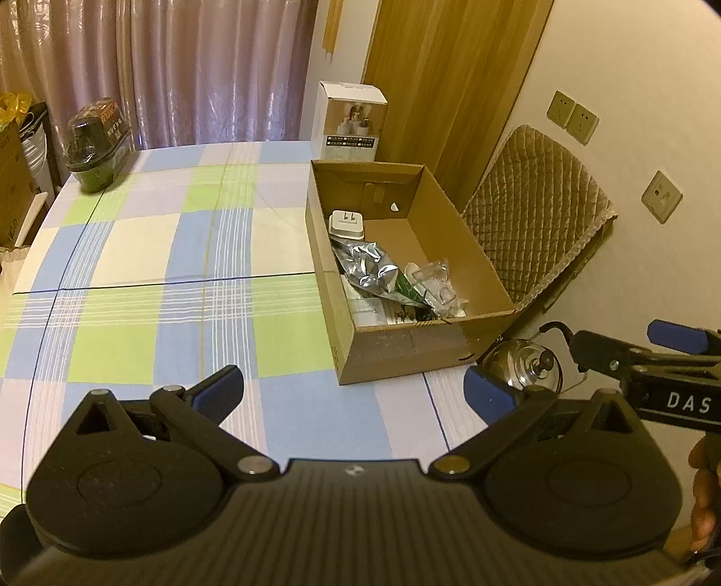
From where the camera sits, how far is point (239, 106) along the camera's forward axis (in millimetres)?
1447

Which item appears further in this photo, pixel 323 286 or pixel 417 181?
pixel 417 181

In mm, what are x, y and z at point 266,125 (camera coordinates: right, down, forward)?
(-459, -846, 1573)

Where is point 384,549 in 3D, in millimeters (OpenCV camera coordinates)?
(5, 40, 39)

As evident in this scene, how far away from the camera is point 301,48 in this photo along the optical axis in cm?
127.7

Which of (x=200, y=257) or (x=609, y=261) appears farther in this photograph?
(x=609, y=261)

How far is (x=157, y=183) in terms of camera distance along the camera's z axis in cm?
63.1

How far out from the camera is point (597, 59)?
53.8 cm

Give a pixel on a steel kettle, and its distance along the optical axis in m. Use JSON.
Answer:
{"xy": [527, 363], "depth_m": 0.689}

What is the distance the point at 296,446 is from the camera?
14.34 inches

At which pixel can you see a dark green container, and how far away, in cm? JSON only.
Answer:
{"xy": [97, 144], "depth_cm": 50.0}

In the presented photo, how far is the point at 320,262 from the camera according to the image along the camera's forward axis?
478 mm

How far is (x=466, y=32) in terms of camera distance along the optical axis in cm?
66.3

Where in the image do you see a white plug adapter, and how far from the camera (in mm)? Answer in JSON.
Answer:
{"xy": [346, 223], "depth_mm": 594}

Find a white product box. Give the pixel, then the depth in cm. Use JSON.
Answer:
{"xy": [349, 122], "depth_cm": 66.6}

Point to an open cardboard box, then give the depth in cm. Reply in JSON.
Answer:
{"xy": [406, 356], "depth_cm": 40.1}

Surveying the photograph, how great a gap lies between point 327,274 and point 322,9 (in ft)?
4.228

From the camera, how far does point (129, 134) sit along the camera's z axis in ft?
2.023

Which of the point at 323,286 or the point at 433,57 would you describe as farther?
the point at 433,57

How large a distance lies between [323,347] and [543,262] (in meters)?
0.647

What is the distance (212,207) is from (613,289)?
942 mm

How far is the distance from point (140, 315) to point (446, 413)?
46.6 cm
